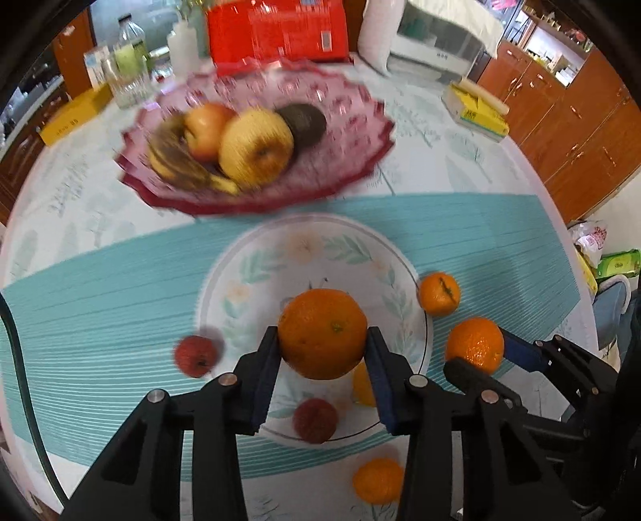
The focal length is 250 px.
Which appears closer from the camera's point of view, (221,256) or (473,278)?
(221,256)

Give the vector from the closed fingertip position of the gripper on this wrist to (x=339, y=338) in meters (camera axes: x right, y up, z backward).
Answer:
(0.009, 0.005, 0.025)

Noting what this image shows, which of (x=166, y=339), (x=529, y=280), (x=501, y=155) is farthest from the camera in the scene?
(x=501, y=155)

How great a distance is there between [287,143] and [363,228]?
0.350ft

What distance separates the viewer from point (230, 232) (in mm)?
212

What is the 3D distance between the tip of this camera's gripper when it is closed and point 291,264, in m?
0.091

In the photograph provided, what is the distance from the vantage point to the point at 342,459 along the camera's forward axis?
0.153m

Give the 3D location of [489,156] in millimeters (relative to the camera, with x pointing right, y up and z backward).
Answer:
(319, 215, -342)

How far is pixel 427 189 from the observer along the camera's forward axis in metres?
0.270

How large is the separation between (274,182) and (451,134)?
1.133 feet

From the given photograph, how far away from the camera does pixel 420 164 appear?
0.287 m

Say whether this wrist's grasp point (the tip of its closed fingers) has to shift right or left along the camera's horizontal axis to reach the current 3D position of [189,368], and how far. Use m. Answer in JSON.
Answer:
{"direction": "left", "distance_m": 0.088}

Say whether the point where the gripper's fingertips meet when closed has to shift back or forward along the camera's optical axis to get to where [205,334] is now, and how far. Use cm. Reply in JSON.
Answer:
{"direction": "forward", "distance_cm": 4.6}

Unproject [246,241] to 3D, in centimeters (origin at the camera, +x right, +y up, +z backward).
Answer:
(-6.4, 2.7, -21.1)

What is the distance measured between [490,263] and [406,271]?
0.419 feet

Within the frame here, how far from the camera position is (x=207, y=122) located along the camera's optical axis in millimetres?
177

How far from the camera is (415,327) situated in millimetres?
204

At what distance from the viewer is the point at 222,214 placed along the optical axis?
0.467 ft

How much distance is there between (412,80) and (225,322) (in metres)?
0.597

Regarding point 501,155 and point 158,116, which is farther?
point 501,155

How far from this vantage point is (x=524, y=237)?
0.279 m

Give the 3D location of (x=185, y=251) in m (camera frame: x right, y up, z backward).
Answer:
(-0.120, 0.018, -0.198)

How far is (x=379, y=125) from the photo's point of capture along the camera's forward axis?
20.8 centimetres

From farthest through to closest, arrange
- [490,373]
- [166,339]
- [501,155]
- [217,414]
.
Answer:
[501,155] → [166,339] → [490,373] → [217,414]

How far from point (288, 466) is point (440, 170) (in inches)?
14.89

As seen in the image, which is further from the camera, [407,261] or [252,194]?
[407,261]

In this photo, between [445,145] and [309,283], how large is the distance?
1.054 feet
